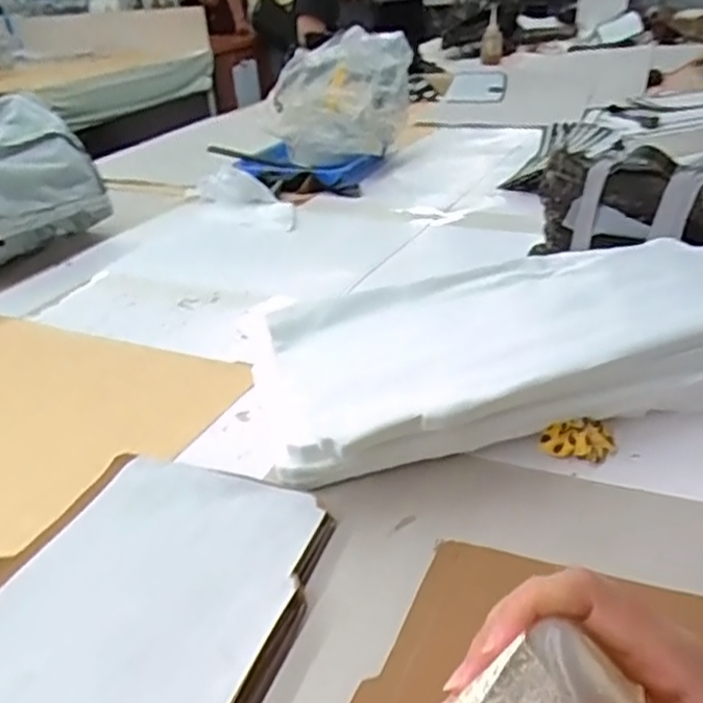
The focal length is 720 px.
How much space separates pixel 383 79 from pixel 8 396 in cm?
86.2

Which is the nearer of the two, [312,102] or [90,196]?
[90,196]

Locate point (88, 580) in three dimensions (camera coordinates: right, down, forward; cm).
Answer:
(-15.8, 13.7, 43.4)

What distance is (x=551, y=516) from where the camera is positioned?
551 millimetres

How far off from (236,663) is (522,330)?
0.318 m

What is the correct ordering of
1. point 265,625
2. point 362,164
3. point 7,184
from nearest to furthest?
point 265,625 → point 7,184 → point 362,164

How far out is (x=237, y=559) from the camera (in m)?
0.444

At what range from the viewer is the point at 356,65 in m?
1.249

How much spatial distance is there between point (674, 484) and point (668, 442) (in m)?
0.051

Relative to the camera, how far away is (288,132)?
1.223 metres

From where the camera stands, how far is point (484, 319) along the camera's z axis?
56.9 cm

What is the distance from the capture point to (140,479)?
51.2 centimetres

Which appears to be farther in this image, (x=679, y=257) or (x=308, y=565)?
(x=679, y=257)

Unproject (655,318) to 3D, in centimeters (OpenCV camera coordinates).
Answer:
(23.7, -2.6, 56.4)

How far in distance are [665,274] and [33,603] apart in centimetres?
55.0

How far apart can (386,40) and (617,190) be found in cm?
58.8

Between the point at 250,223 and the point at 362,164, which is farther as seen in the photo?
the point at 362,164

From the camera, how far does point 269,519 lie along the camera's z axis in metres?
0.474

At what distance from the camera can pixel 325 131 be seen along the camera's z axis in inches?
45.60

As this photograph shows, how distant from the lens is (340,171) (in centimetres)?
115.4

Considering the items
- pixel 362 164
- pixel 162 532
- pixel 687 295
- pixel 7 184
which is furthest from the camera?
pixel 362 164

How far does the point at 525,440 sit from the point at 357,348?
0.475 feet

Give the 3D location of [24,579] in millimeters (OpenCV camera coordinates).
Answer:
(-198, 138, 438)
